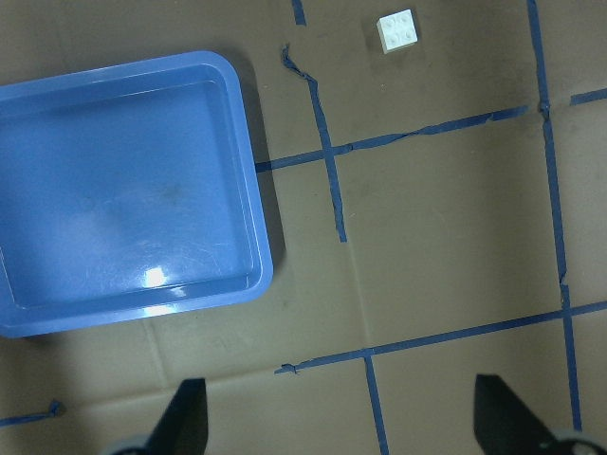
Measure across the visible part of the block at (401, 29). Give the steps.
Actual size: about 3.6 cm
Edge pixels: (379, 36), (414, 26)
Apparent size = sqrt((414 - 379)^2 + (36 - 26)^2) = 36 px
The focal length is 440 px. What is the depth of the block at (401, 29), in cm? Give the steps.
Distance from the camera = focal length * actual size / apparent size = 440 * 3.6 / 36 = 44.0 cm
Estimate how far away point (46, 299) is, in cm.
51.4
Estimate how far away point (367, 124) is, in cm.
47.6
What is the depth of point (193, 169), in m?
0.485
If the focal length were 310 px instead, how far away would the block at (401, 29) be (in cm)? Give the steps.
Distance from the camera = focal length * actual size / apparent size = 310 * 3.6 / 36 = 31.0 cm
